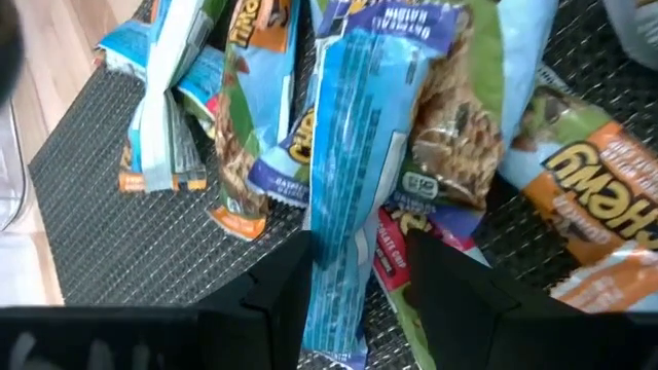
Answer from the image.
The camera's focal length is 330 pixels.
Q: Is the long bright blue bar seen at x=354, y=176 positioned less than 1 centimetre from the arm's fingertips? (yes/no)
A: no
